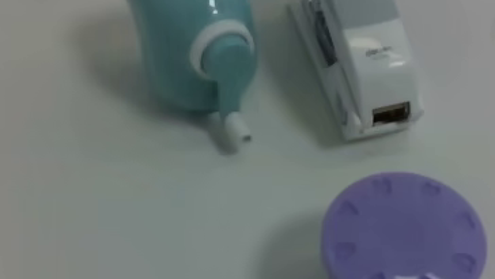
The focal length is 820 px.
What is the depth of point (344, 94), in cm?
45.2
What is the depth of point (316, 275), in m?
0.420
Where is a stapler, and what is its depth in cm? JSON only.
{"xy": [356, 15], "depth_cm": 44.2}
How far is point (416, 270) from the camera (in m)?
0.356
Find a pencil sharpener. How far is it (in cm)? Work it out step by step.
Location: (401, 245)
Edge pixels: (324, 261), (484, 261)
Size in pixels = 484 - 324 = 160 px
True size ~ 6.9 cm
Depth = focal length * true size / size in pixels = 820 * 6.9 / 160 = 35.4 cm
